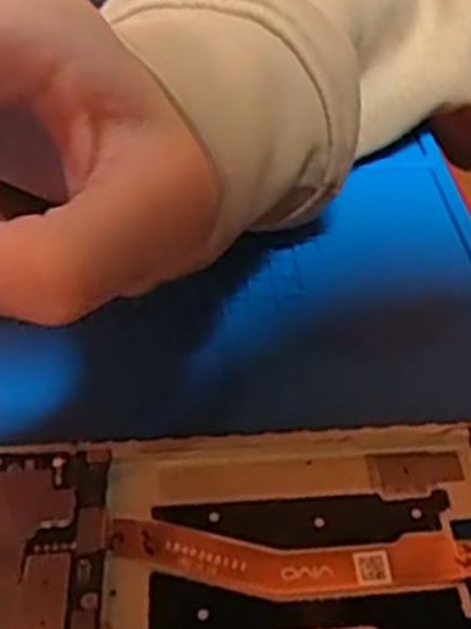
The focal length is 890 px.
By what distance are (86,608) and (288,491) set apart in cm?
4.9

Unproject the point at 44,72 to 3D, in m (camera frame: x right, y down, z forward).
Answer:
(-0.033, -0.042, 0.152)

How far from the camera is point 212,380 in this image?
0.762 ft

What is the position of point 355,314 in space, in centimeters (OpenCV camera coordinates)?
(3.4, 0.0, 25.4)

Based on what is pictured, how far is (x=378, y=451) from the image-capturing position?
0.709ft

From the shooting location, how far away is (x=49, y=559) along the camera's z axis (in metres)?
0.19

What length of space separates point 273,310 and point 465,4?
142mm

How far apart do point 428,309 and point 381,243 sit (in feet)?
0.10

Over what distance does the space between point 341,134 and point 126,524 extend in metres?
0.12

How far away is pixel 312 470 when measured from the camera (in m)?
0.21

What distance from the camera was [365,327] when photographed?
251 millimetres

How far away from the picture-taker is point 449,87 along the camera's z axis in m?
0.30

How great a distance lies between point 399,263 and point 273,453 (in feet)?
0.27

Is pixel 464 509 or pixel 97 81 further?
pixel 464 509

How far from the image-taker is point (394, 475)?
21.1cm

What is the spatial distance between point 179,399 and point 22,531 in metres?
0.05

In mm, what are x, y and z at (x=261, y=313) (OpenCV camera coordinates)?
(8, -1, 251)

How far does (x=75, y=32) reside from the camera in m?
0.15

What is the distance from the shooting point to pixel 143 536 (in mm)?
199

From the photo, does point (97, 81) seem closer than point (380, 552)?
Yes
